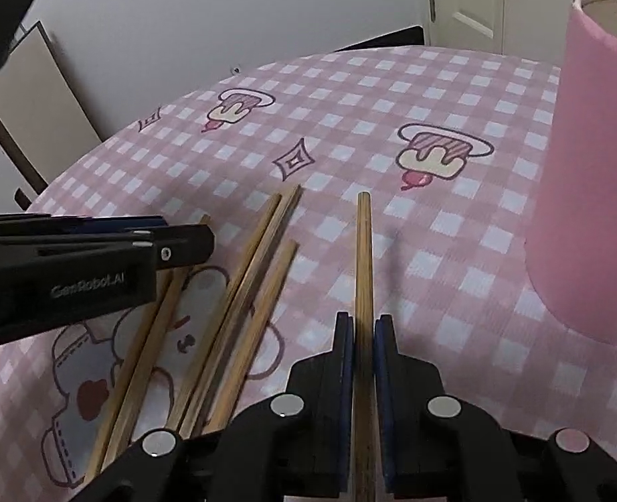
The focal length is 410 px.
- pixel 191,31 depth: 1281 millimetres
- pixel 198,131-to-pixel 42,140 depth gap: 639 millimetres
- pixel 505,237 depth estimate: 163 millimetres
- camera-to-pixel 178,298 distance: 189 millimetres
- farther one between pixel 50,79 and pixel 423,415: pixel 50,79
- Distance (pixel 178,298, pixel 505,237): 151 millimetres
